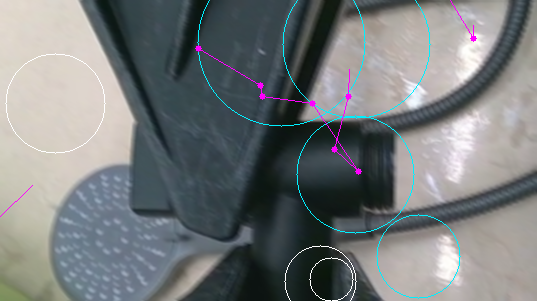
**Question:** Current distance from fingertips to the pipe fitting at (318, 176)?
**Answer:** Estimated at 0.036 m.

